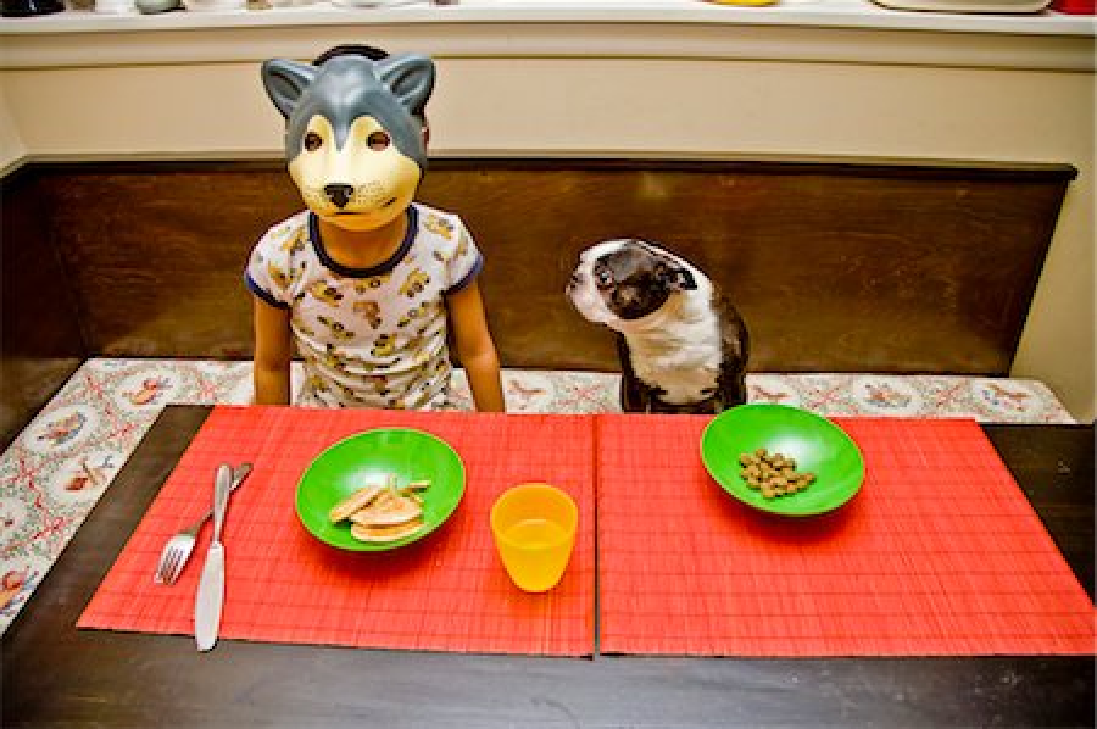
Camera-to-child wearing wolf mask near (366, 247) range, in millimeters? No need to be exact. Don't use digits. One thousand three hundred twenty-two millimetres.
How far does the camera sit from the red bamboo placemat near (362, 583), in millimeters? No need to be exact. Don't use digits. One thousand forty-four millimetres.
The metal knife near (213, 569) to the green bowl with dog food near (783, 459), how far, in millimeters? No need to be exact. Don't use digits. Five hundred sixty-five millimetres.
